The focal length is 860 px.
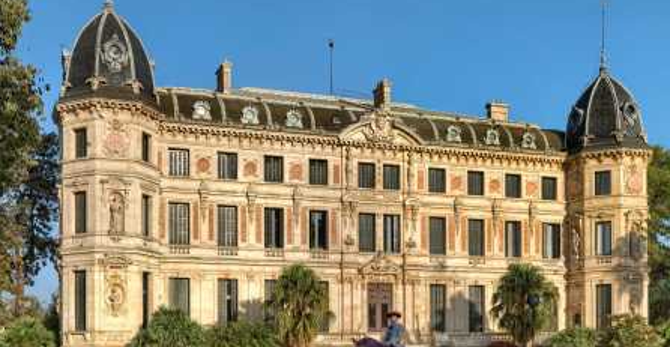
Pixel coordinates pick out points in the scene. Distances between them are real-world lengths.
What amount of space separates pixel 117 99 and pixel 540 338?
29177 millimetres

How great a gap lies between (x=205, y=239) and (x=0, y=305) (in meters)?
12.8

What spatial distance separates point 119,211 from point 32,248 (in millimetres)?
15054

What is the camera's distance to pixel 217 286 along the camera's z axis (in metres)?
46.8

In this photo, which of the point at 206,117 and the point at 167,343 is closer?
the point at 167,343

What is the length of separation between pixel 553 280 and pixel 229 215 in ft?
71.8

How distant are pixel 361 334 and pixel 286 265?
19.3 ft

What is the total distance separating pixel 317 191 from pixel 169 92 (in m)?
10.3

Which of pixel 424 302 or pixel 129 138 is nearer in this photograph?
pixel 129 138

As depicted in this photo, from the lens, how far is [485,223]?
54.4m

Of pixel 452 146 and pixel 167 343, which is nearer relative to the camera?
pixel 167 343

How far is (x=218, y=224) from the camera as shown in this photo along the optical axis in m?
47.5

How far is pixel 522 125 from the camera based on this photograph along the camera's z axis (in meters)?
58.3

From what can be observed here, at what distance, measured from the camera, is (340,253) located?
50011 mm

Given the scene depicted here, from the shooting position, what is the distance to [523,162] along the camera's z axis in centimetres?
5595

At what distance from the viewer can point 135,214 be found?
141 feet

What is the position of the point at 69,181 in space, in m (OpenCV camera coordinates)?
(-13.52, 0.37, 42.85)

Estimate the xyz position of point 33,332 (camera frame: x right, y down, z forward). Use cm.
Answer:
(-1497, 791, 4135)

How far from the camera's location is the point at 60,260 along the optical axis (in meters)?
43.3

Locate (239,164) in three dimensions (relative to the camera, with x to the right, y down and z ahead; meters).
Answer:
(-5.40, -0.51, 48.13)

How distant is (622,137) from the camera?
55.1m
